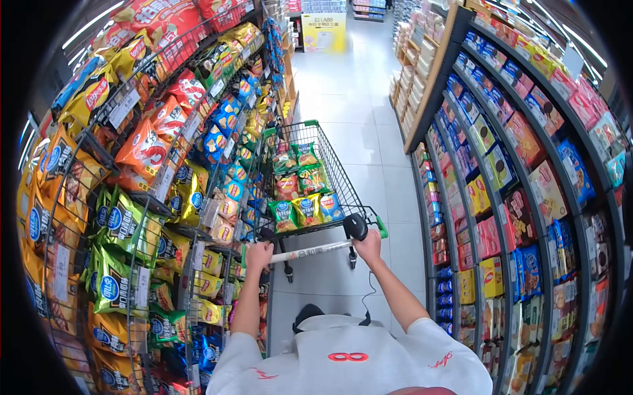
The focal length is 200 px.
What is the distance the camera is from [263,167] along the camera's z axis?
142.2 centimetres

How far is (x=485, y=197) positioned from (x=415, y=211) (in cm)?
92.3

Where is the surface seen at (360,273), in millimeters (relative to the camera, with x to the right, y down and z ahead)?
(251, 589, 1523)

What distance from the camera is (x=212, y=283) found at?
80.7 centimetres

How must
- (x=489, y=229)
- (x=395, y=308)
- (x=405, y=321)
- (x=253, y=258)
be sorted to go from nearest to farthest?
(x=405, y=321) < (x=395, y=308) < (x=253, y=258) < (x=489, y=229)

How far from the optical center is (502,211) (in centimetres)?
73.4

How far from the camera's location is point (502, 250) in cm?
71.0

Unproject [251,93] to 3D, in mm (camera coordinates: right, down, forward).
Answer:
(-428, -587, 961)

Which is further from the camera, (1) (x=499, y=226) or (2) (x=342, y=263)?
(2) (x=342, y=263)

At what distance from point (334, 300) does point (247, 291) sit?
116.9 cm

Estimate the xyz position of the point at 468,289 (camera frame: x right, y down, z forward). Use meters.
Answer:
(0.886, 0.573, 0.964)

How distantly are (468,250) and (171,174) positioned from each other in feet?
5.261

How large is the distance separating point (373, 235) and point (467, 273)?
36.49 inches

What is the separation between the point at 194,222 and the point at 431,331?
76.6 centimetres

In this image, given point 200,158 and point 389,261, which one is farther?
point 389,261

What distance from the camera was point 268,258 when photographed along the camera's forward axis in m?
0.639

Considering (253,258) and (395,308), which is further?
(253,258)

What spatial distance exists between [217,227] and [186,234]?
219 millimetres

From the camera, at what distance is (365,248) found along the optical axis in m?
0.613

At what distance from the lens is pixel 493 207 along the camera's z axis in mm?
805

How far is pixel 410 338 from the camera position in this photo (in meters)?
0.320

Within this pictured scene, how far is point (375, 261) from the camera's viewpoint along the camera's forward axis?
590 mm

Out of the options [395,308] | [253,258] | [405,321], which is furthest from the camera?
[253,258]
